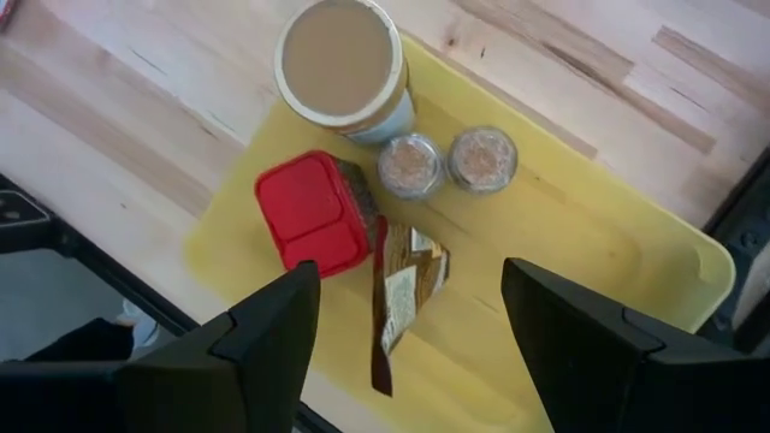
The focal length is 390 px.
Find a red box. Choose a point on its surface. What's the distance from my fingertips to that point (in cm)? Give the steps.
Where the fingertips would meet: pixel (420, 281), depth ≈ 10.9 cm
Red box: pixel (311, 215), depth ≈ 20.7 cm
Forward = object depth − fingertip depth = 20.7 − 10.9 = 9.8 cm
Right of the fingertips ≈ -4.8 cm
Down from the fingertips ≈ -1.8 cm
Distance = √(forward² + right² + down²) = √(9.8² + (-4.8)² + (-1.8)²) = 11.1 cm
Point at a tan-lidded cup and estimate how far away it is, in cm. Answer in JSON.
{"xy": [339, 60], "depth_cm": 17.2}
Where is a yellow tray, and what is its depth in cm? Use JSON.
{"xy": [626, 241], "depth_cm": 26.0}
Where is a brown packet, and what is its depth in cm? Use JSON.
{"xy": [403, 289], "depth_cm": 22.1}
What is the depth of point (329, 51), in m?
0.172
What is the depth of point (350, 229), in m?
0.205
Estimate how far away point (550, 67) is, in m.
0.262
